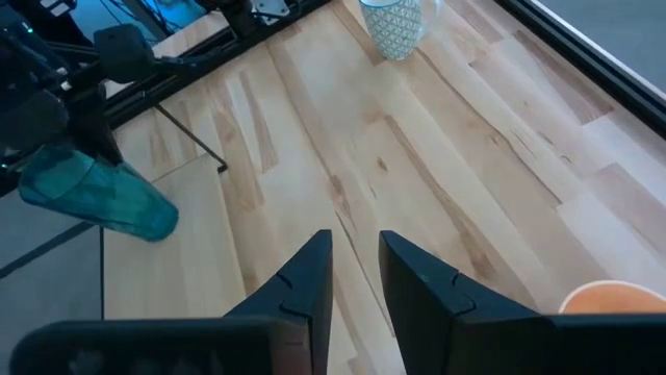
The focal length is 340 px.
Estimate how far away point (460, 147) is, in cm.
43.7
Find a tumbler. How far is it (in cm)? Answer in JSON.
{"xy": [99, 195], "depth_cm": 36.1}
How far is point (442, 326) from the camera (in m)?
0.07
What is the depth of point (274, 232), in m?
0.47
